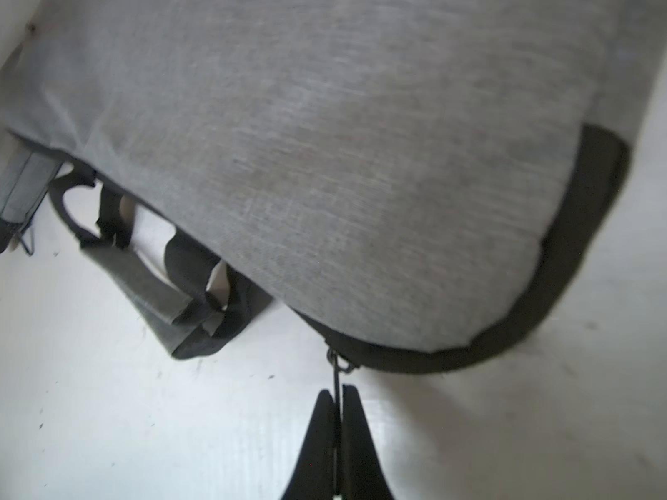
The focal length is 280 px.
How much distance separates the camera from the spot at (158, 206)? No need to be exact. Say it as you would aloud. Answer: fourteen centimetres
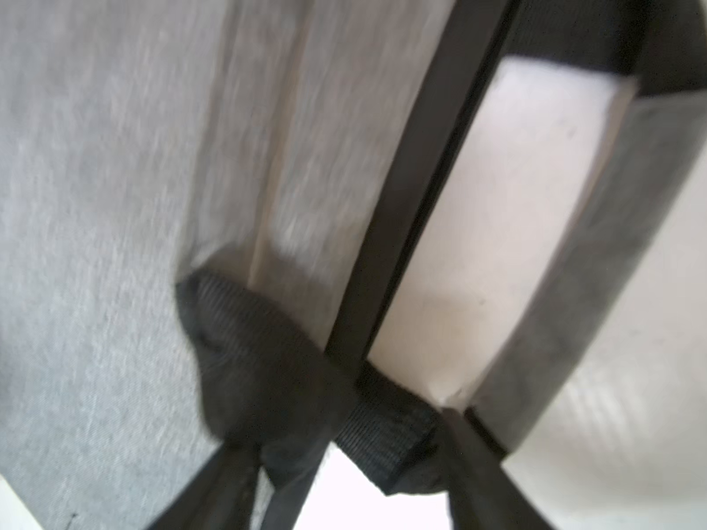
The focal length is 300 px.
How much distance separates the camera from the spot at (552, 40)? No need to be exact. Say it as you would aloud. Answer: eight centimetres
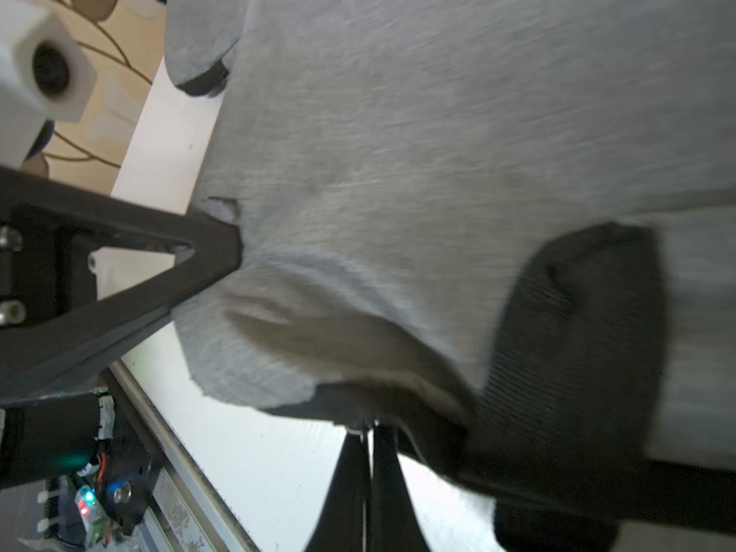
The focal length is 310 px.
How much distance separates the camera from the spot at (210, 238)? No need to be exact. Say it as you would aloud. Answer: eleven centimetres
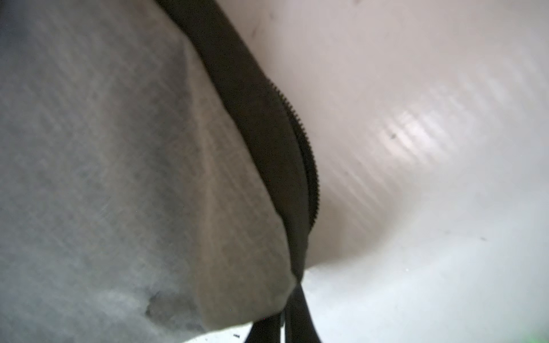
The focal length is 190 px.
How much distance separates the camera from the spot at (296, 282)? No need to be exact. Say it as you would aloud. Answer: eight centimetres
